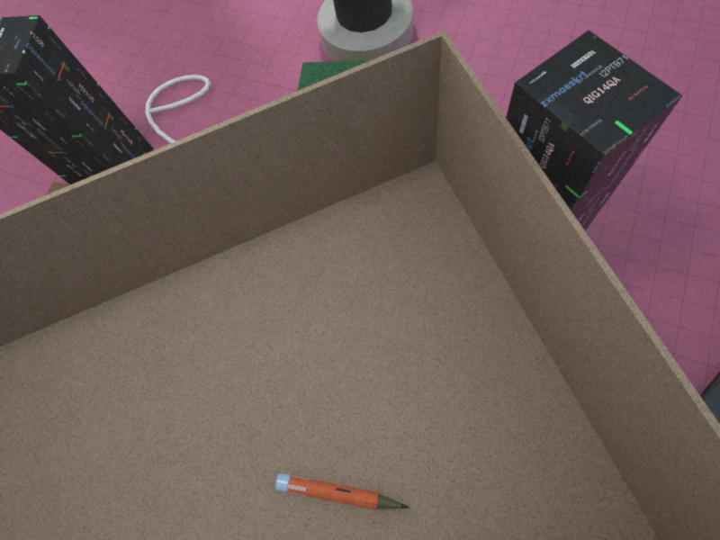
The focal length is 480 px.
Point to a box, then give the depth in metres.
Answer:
(59,104), 0.430 metres

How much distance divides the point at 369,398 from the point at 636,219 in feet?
1.043

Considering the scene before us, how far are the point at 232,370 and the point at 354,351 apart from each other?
0.394 ft

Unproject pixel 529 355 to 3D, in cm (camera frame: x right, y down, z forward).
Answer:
(15.5, 7.8, 43.4)

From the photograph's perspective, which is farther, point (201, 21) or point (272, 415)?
point (201, 21)

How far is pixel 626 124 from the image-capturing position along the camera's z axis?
11.05 inches

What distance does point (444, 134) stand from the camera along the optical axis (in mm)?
458

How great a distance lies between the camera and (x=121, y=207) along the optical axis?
15.43 inches

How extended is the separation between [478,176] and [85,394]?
431mm

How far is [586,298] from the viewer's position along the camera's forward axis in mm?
320

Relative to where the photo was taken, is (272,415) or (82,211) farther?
(272,415)

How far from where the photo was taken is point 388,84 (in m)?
0.391

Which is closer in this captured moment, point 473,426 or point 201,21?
point 473,426

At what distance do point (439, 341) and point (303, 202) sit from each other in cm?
19.6

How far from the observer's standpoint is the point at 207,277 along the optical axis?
0.502 meters

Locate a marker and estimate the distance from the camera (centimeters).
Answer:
(335,492), 39.8 centimeters

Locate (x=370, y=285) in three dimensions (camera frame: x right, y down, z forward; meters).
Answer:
(0.010, 0.016, 0.477)

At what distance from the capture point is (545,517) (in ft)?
1.264

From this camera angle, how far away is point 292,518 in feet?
1.335
